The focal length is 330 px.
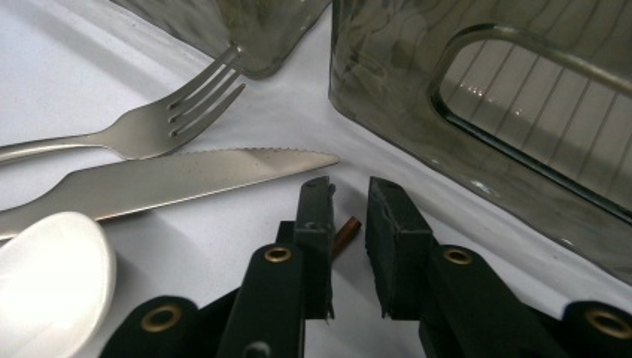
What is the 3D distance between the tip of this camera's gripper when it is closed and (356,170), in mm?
13

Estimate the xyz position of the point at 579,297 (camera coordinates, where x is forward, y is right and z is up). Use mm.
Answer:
(103, 84, -38)

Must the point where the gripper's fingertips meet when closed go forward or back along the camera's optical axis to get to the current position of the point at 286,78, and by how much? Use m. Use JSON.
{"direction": "forward", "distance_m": 0.019}

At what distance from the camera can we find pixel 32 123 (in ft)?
0.41

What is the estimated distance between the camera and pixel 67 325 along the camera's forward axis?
0.09 m

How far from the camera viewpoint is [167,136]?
118 millimetres

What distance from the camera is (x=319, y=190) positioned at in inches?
3.36

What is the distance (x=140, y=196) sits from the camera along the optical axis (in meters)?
0.11

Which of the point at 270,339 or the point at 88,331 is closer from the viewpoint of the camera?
the point at 270,339

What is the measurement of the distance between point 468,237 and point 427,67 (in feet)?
0.20

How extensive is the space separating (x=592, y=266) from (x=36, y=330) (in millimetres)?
174

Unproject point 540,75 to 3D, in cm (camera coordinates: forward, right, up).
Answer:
(12.5, 8.8, 4.0)

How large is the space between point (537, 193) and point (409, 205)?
0.04 meters

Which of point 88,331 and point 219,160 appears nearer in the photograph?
point 88,331

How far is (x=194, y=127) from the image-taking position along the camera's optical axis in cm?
11.9

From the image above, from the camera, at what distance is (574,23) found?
5.1 cm

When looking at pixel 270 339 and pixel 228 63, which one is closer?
pixel 270 339

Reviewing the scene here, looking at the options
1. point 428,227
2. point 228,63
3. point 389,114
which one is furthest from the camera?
point 228,63

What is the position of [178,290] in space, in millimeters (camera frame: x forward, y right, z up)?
(106, -45, -36)

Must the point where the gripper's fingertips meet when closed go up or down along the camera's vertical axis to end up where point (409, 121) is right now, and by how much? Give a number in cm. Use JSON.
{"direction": "up", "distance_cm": 2.4}

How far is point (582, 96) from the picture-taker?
0.400 ft

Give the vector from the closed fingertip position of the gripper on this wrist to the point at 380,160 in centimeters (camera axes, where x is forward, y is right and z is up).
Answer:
(0.7, 1.5, 1.3)

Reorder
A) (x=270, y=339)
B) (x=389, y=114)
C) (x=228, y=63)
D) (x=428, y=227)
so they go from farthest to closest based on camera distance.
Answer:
(x=228, y=63)
(x=389, y=114)
(x=428, y=227)
(x=270, y=339)

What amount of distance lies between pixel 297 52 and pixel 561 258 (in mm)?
123

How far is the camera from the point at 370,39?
0.08m

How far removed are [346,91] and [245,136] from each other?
0.04 metres

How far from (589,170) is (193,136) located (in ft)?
0.46
